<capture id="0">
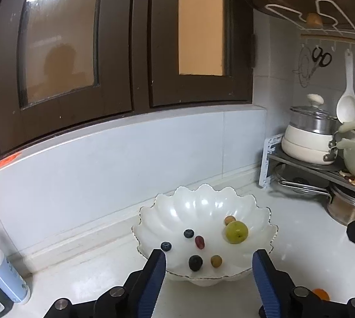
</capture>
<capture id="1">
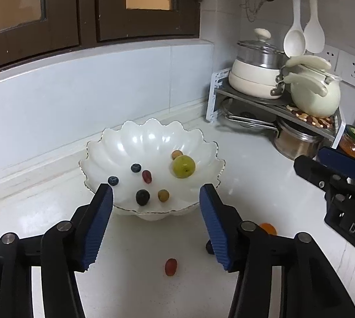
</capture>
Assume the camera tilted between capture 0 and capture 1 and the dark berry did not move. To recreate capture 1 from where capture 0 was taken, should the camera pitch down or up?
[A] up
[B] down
[B]
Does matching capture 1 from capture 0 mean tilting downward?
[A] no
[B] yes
[B]
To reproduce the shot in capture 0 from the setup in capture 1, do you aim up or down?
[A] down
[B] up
[B]
